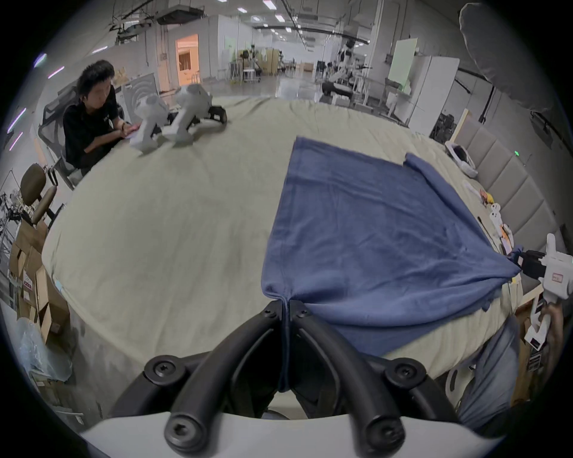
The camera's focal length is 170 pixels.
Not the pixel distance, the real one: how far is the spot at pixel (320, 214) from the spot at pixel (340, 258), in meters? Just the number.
0.081
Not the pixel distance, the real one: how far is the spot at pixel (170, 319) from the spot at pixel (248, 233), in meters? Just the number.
0.159
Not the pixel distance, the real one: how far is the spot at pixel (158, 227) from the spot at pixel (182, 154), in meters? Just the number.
0.236
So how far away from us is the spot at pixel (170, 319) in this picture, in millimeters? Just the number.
158
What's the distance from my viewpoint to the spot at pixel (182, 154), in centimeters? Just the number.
35.6
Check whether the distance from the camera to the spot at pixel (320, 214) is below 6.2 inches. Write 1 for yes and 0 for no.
0
